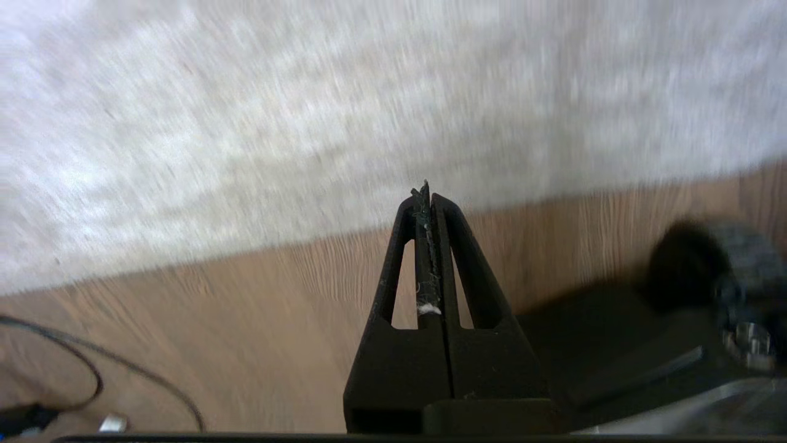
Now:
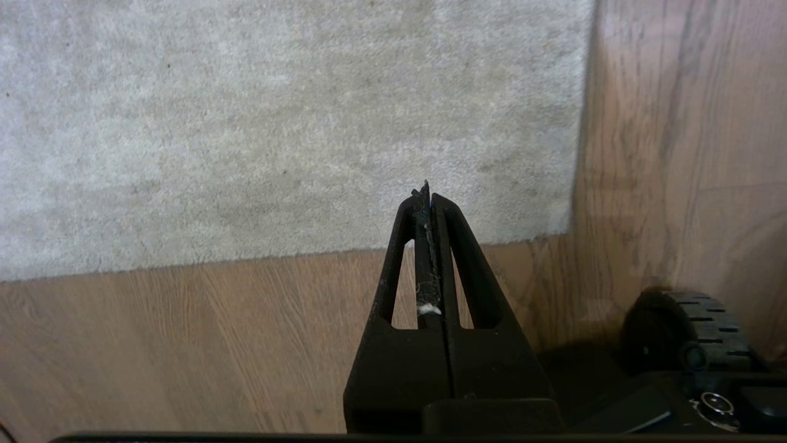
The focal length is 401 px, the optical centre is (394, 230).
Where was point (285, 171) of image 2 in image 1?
[485, 120]
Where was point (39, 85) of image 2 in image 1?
[221, 53]
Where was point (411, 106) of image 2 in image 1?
[640, 30]
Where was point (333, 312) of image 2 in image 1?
[515, 263]
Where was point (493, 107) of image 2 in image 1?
[741, 19]
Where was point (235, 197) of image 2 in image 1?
[427, 154]
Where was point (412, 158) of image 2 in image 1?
[631, 90]
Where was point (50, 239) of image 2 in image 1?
[226, 218]
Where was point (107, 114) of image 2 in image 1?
[293, 78]
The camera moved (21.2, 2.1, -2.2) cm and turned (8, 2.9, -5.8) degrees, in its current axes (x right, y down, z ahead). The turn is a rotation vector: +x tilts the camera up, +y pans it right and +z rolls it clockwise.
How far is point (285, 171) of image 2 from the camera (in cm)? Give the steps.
Match in image 1: (485, 120)
Lens distortion: small
Corrected for the turn = (485, 120) rotated by (-8, -2.9, 5.8) degrees = (469, 187)
Shift in x = 469 - 285 = 184 px
Pixels from centre = 469 - 394 = 75 px
Depth = (focal length * move right - pixels from centre * move ahead) / shift = (401 * 21.2 - 75 * (-2.2)) / 184 = (8501.2 - (-165)) / 184 = 8666.2 / 184 = 47.1 cm
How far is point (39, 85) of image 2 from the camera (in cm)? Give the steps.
Match in image 1: (221, 53)
Lens distortion: small
Corrected for the turn = (221, 53) rotated by (-8, -2.9, 5.8) degrees = (222, 97)
Shift in x = 222 - 39 = 183 px
Pixels from centre = 222 - 394 = -172 px
Depth = (focal length * move right - pixels from centre * move ahead) / shift = (401 * 21.2 - (-172) * (-2.2)) / 183 = (8501.2 - 378.4) / 183 = 8122.8 / 183 = 44.4 cm
